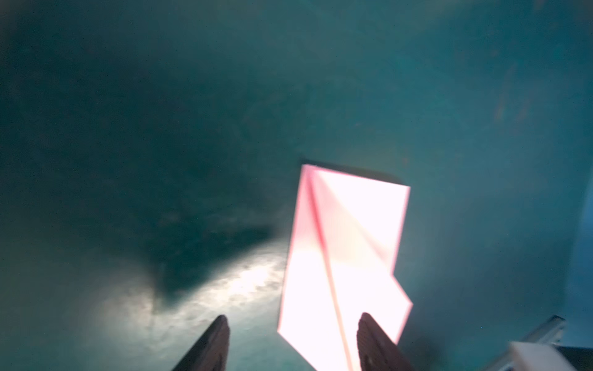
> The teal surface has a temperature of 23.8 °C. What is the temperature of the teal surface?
23.8 °C
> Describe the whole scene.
A folded pale pink piece, which looks like paper, lies on a dark teal surface with a bright glare patch beside it. Black gripper tips reach in from the bottom edge. Part of a grey and white object with a dark part shows in the bottom right corner.
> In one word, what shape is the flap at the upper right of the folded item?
Triangle
> How far does the paper plane located at (343, 257) lie from the point of view of this shot?
Roughly 153 millimetres.
> The point at (311, 337) is how far from the camera?
It's about 154 millimetres away.
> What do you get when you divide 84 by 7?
Dividing 84 by 7 gives 12.
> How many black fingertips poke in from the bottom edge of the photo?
Two fingertips
